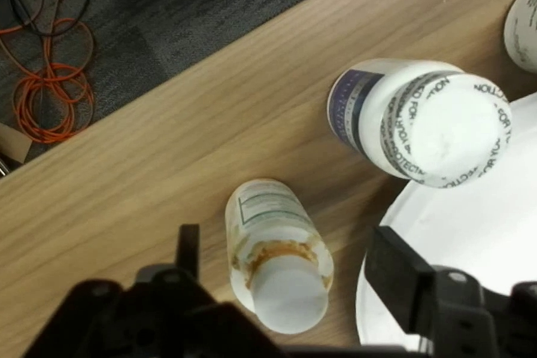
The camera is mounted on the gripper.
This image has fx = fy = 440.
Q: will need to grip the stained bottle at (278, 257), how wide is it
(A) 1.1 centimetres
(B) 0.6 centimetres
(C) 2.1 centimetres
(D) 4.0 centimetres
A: D
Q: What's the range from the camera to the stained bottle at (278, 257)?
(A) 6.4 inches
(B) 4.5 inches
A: A
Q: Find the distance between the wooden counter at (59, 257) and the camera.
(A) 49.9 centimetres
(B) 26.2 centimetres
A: B
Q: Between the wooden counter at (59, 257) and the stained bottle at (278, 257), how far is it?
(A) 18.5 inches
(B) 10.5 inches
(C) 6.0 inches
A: C
